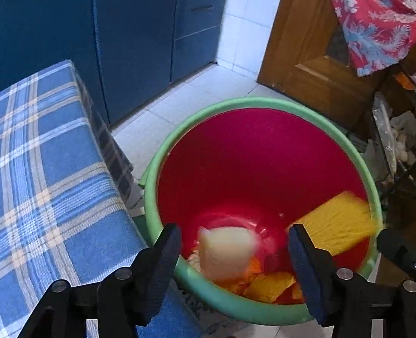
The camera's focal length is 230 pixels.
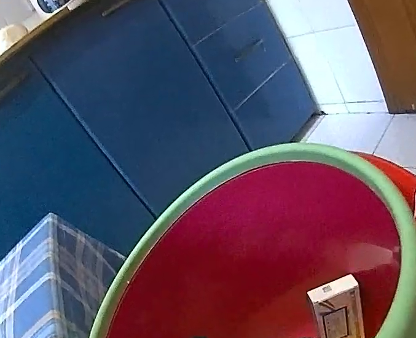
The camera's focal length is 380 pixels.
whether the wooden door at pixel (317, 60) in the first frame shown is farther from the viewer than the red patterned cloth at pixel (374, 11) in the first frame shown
Yes.

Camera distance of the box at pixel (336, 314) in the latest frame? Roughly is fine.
It's 13 inches away.

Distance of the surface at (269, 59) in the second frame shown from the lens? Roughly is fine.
Looks like 49 inches.

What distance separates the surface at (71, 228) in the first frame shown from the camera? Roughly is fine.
Roughly 6 inches.

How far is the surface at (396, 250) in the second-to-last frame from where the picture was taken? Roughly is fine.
That's 4 inches.

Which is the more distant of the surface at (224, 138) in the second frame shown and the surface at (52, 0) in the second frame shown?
The surface at (224, 138) in the second frame shown is more distant.

